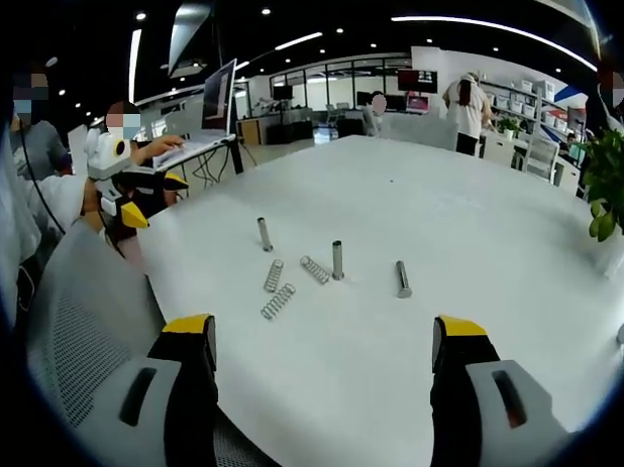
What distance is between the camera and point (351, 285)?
26.7cm

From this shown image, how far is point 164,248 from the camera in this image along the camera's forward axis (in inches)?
14.87

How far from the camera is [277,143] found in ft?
16.549

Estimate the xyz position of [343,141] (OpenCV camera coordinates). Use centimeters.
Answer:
(16.5, -48.0, 104.0)

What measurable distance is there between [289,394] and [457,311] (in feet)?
0.694

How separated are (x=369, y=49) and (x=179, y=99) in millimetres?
5096

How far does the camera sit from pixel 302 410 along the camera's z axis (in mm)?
145

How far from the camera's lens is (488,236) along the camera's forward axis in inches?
12.06

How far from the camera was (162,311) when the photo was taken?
246 mm

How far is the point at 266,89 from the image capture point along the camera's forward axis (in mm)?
5196

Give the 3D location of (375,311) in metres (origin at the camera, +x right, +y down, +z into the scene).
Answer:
(0.073, 0.091, 0.231)

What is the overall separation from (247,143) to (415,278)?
5.767m

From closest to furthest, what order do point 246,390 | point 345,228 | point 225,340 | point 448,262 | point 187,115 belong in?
point 246,390, point 225,340, point 448,262, point 345,228, point 187,115

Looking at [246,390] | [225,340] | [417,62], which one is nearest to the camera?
[246,390]

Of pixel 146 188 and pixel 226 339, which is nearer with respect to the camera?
pixel 226 339

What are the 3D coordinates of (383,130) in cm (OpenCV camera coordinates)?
(41.5, -60.2, 110.4)

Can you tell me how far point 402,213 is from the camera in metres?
0.403

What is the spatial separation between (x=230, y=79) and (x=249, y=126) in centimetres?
515.3

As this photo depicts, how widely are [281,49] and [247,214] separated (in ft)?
19.403

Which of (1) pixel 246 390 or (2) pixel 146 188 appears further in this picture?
(2) pixel 146 188

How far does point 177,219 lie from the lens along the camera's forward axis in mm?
483

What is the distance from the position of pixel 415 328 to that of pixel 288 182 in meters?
0.504

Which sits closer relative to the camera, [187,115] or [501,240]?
[501,240]
